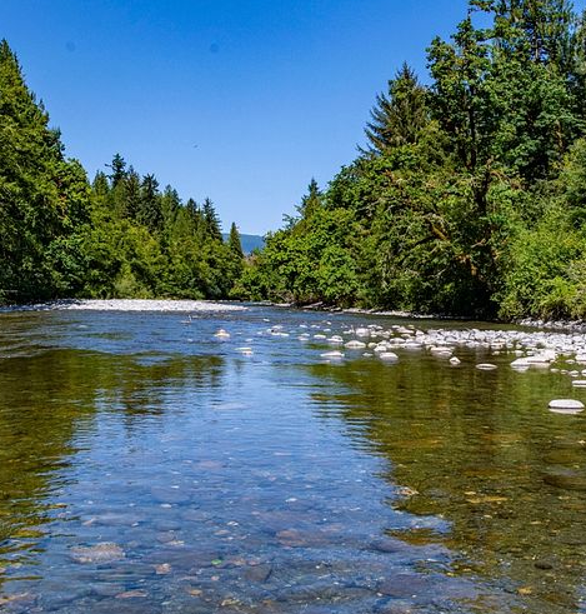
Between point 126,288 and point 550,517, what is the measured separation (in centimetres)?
5851

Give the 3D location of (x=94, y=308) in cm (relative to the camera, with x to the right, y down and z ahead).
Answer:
(-1069, 17, 3919)

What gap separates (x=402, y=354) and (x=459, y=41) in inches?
783

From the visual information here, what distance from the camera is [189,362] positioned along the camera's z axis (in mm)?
14409

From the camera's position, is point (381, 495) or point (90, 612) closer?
point (90, 612)

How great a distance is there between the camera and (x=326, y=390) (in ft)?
34.3

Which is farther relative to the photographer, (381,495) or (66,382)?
(66,382)

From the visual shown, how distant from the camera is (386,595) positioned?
3.53 m

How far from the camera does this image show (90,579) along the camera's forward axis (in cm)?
371

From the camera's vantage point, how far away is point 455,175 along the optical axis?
29353mm

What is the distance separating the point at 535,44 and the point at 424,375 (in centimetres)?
3672

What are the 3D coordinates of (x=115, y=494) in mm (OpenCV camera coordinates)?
(-1307, 1399, 5260)

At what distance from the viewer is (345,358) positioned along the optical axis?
592 inches

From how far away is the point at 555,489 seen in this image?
5.33 m

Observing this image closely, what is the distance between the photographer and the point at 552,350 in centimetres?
1509

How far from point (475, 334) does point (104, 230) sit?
48.0m

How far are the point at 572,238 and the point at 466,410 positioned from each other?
1838 centimetres

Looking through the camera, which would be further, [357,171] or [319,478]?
[357,171]

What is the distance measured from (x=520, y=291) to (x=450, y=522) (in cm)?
2252

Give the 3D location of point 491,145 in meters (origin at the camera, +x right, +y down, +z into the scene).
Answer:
(8.79, -7.01, 31.74)

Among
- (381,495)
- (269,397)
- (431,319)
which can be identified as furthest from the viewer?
(431,319)

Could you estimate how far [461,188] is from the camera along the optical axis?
93.3ft

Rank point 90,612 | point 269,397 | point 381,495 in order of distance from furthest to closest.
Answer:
point 269,397 → point 381,495 → point 90,612
